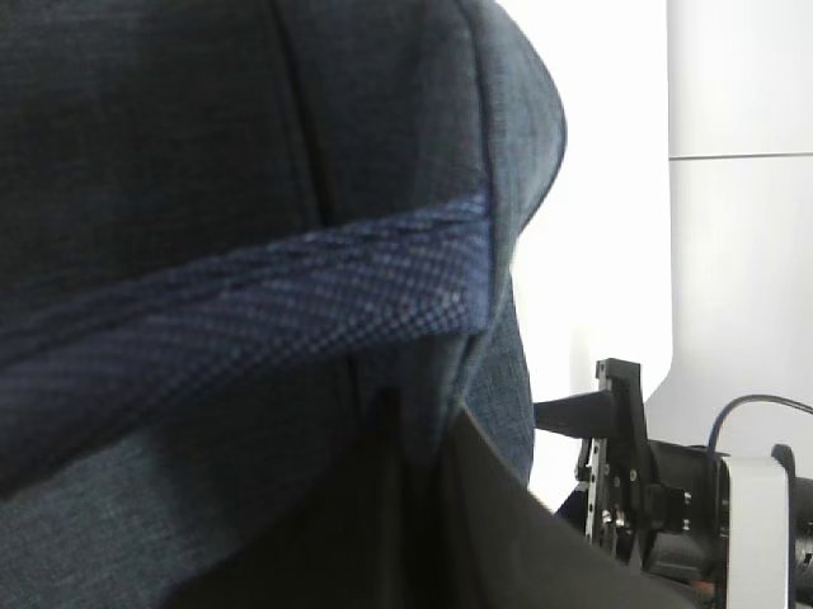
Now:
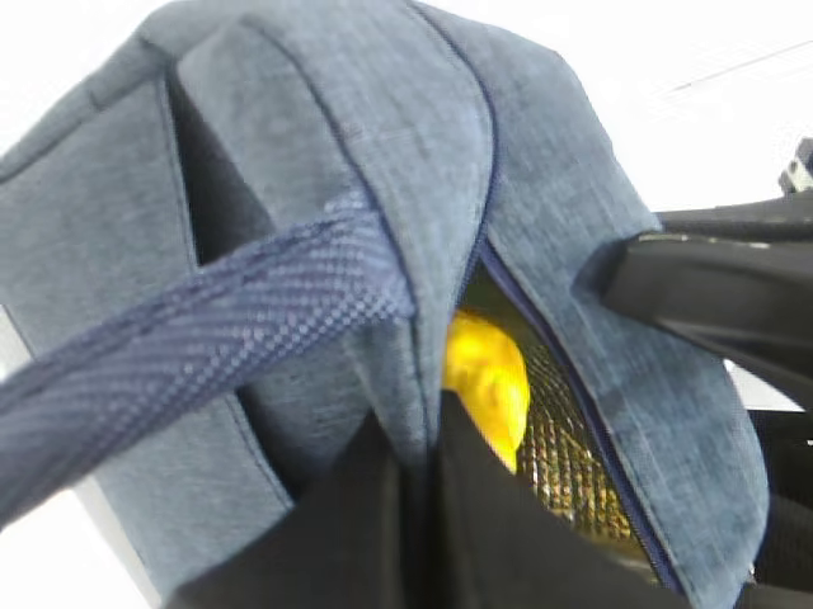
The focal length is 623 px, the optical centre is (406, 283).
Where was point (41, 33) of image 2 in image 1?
out of view
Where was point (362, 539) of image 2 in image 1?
on the gripper
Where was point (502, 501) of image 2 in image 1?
on the gripper
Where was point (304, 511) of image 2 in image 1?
on the gripper
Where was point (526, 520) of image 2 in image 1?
on the gripper
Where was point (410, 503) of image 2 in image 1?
on the gripper
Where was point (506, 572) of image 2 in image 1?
on the gripper
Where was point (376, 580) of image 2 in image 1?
on the gripper
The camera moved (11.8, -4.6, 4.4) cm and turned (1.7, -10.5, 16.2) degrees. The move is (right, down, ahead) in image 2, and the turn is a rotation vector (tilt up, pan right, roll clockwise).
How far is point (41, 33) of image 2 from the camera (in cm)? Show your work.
In image 1: out of view, so can't triangulate
Depth ≈ 26.8 cm
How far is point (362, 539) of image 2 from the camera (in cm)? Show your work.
In image 1: it moves with the camera, so can't triangulate
Depth ≈ 7.0 cm
